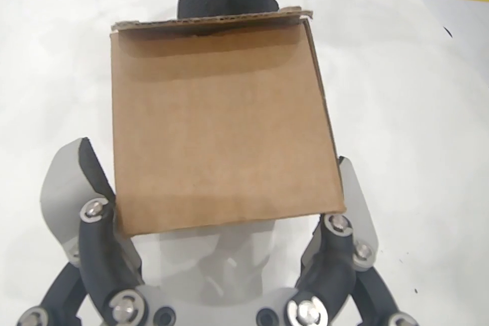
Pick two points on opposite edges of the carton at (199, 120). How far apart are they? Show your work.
Actual size: about 8.6 cm
Endpoints: (112, 130), (327, 106)
Apparent size = sqrt((327 - 112)^2 + (130 - 106)^2) = 216 px
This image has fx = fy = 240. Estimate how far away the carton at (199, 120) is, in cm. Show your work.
Depth = focal length * actual size / apparent size = 240 * 8.6 / 216 = 9.6 cm
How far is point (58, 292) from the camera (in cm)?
8.0
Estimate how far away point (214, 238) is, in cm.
15.1
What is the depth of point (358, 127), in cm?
19.9
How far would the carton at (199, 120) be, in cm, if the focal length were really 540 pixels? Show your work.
Depth = focal length * actual size / apparent size = 540 * 8.6 / 216 = 21.5 cm
